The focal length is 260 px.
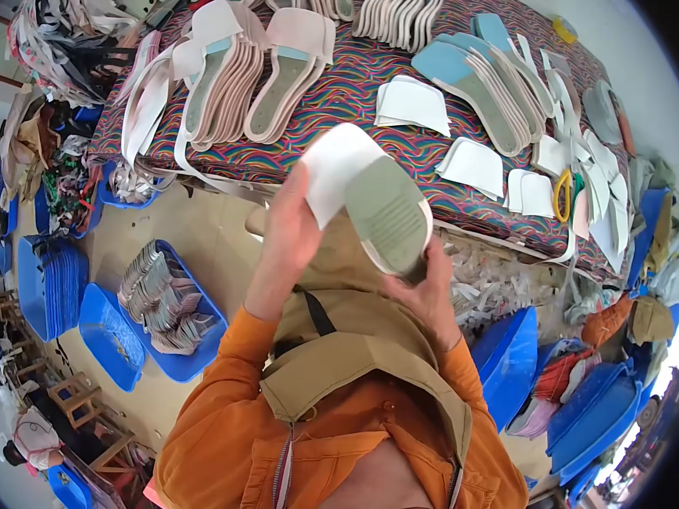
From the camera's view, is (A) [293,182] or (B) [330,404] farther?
(A) [293,182]

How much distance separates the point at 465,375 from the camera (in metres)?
0.351

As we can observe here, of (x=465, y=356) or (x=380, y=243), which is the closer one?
(x=380, y=243)

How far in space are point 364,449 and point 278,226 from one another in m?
0.228

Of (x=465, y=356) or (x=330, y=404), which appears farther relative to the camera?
(x=465, y=356)

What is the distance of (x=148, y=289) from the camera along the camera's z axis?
919 mm

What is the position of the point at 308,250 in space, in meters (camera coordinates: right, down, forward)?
(-0.036, -0.005, 0.301)

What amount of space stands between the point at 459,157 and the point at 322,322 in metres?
0.344

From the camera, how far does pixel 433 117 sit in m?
0.365

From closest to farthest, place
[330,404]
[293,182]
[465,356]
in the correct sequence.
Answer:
[330,404], [293,182], [465,356]

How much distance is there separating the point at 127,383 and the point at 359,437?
194.6 centimetres

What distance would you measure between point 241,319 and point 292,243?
13.9 cm

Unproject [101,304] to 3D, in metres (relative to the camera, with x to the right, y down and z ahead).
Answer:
(-1.544, 0.341, 1.156)

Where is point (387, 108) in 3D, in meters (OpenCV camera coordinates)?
(0.081, -0.231, 0.365)

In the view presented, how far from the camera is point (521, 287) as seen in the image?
1087mm

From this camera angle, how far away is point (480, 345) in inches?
36.53

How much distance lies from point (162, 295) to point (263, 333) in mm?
834

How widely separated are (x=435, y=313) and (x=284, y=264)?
20.4 centimetres

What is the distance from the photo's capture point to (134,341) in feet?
3.864

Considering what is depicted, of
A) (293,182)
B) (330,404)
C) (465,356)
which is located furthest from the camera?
(465,356)

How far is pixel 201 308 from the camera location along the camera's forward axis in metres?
1.070

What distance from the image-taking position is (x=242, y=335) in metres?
0.334

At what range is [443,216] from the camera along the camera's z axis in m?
0.448
